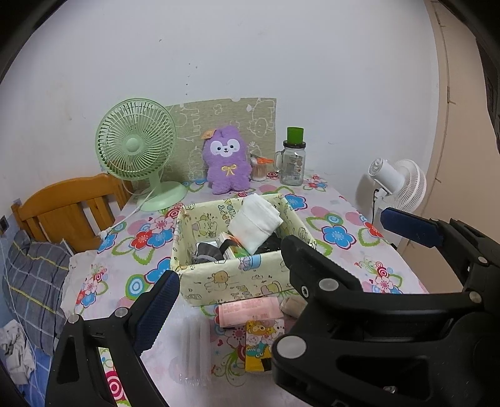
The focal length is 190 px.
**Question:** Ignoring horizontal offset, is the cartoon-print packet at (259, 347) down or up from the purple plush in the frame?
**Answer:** down

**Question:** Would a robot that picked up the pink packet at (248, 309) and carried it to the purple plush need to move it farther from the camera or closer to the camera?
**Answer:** farther

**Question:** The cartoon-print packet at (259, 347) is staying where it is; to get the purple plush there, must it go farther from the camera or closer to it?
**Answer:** closer

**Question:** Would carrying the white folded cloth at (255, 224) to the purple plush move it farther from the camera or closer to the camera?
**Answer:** farther

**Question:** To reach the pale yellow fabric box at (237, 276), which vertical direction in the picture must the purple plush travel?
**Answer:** down

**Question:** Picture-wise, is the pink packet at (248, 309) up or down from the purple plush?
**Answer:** down

